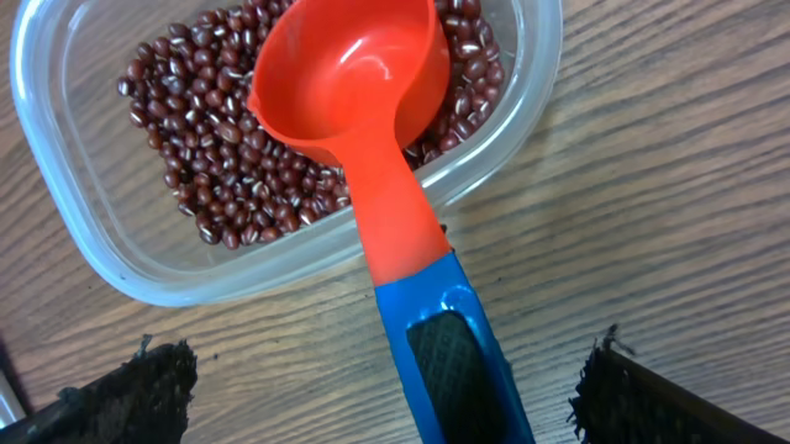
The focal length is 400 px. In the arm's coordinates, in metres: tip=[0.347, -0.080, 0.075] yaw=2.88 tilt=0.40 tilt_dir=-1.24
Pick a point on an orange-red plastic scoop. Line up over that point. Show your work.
Orange-red plastic scoop: at (352, 78)
Spot straight below the gripper: (390, 367)
Error right in the picture ≈ -0.028 m
Error up in the picture ≈ 0.082 m
Picture right, in the arm's axes = (cos(yaw), sin(yaw)) = (cos(2.88), sin(2.88)) = (-0.966, 0.259)
Picture up, in the arm's axes = (-sin(yaw), cos(yaw)) = (-0.259, -0.966)
Move = error right * picture right + error up * picture up = -0.028 * (-0.966, 0.259) + 0.082 * (-0.259, -0.966) = (0.006, -0.086) m
Target = tip + move = (0.347, -0.080) + (0.006, -0.086) = (0.353, -0.166) m
Distance to move = sqrt(0.006^2 + (-0.086)^2) = 0.086 m
Lined up before moving (within 0.02 m)? 0.086 >= 0.02, so no
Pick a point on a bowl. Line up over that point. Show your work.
Bowl: at (78, 36)
Spot straight below the gripper: (390, 367)
Error right in the picture ≈ -0.114 m
Error up in the picture ≈ 0.092 m
Picture right, in the arm's axes = (cos(yaw), sin(yaw)) = (cos(2.88), sin(2.88)) = (-0.966, 0.259)
Picture up, in the arm's axes = (-sin(yaw), cos(yaw)) = (-0.259, -0.966)
Move = error right * picture right + error up * picture up = -0.114 * (-0.966, 0.259) + 0.092 * (-0.259, -0.966) = (0.086, -0.118) m
Target = tip + move = (0.347, -0.080) + (0.086, -0.118) = (0.433, -0.198) m
Distance to move = sqrt(0.086^2 + (-0.118)^2) = 0.146 m
Lined up before moving (within 0.02 m)? 0.146 >= 0.02, so no
